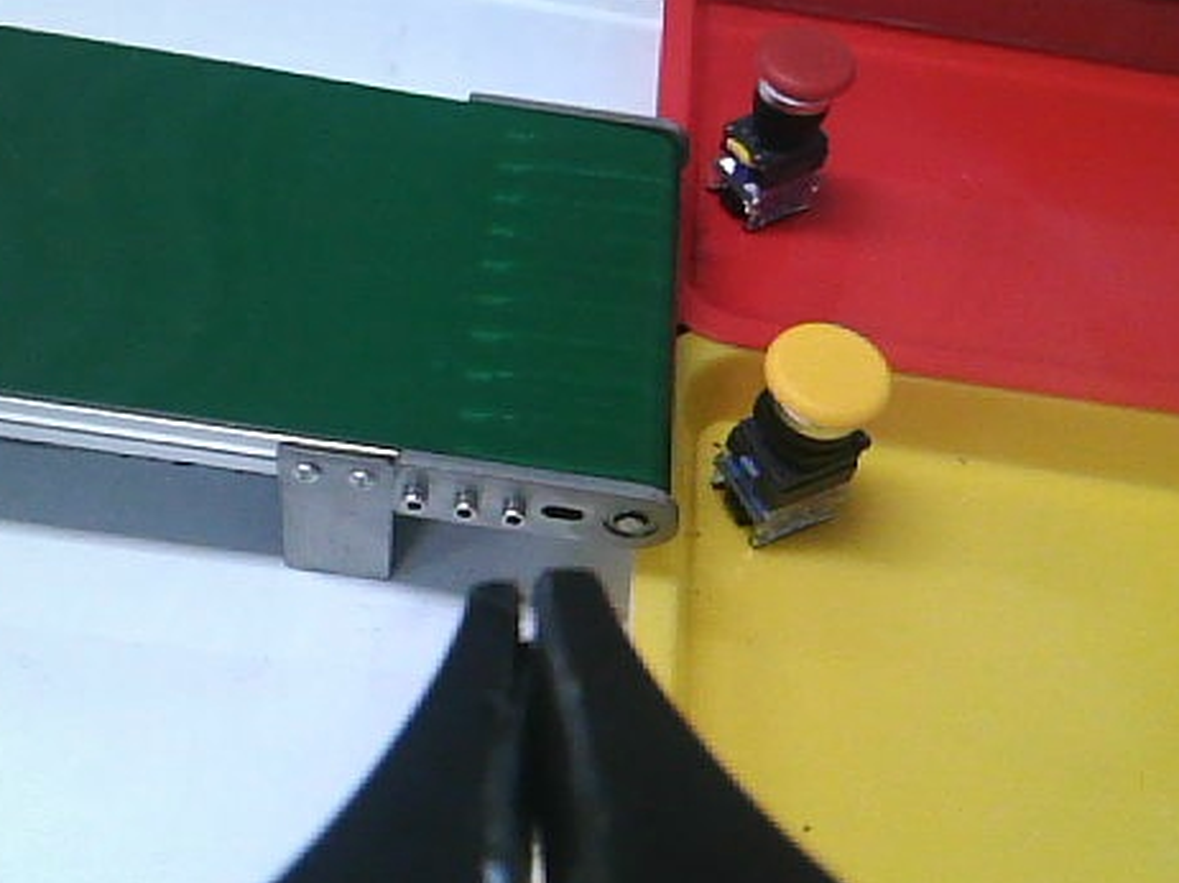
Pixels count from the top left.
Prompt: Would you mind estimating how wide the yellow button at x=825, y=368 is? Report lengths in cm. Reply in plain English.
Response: In reality, the yellow button at x=825, y=368 is 3.6 cm wide.

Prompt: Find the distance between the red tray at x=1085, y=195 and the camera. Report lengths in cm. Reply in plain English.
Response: The z-distance from the camera to the red tray at x=1085, y=195 is 54.6 cm.

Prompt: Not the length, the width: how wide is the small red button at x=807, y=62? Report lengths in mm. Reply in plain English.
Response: The physical width of the small red button at x=807, y=62 comes out to 35 mm.

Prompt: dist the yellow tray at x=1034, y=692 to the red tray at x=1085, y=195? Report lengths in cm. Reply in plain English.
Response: The distance from the yellow tray at x=1034, y=692 to the red tray at x=1085, y=195 is 24.2 cm.

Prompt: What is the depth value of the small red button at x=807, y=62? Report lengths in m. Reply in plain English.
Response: In camera coordinates, the small red button at x=807, y=62 has a depth of 0.463 m.

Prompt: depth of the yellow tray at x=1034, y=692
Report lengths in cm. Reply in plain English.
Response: The yellow tray at x=1034, y=692 lies at roughly 39.7 cm from the camera.

